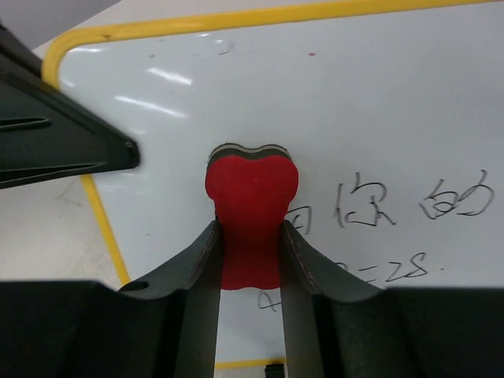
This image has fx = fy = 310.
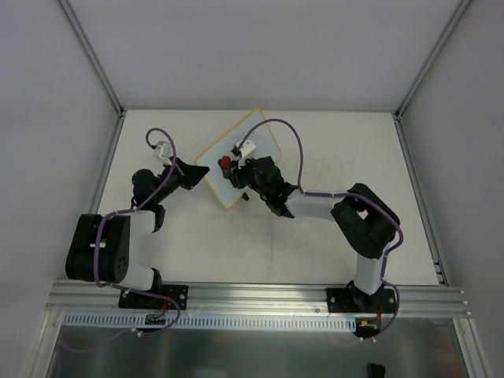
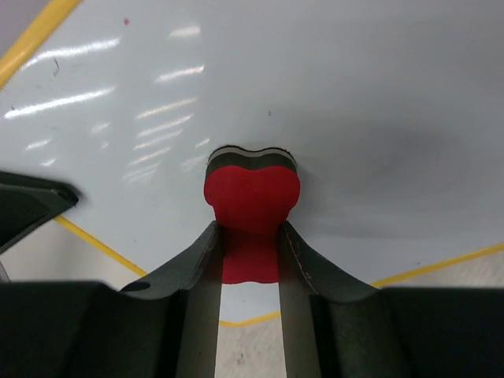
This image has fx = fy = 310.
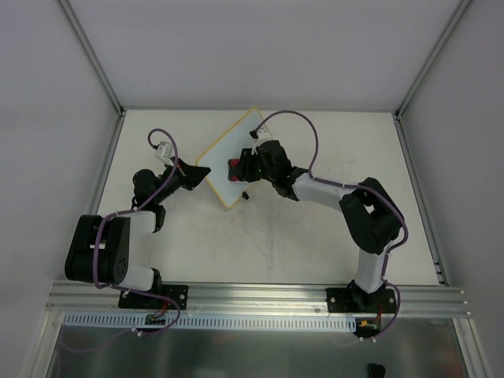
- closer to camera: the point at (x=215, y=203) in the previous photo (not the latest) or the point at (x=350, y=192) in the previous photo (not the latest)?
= point at (x=215, y=203) in the previous photo (not the latest)
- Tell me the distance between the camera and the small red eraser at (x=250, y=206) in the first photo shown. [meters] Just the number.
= 0.135
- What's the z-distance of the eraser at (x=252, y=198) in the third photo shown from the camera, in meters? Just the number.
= 0.127
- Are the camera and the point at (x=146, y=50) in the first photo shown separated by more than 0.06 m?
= yes
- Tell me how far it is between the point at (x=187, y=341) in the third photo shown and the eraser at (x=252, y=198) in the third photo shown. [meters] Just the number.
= 0.070
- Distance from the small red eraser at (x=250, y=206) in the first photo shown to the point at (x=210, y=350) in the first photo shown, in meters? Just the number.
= 0.059
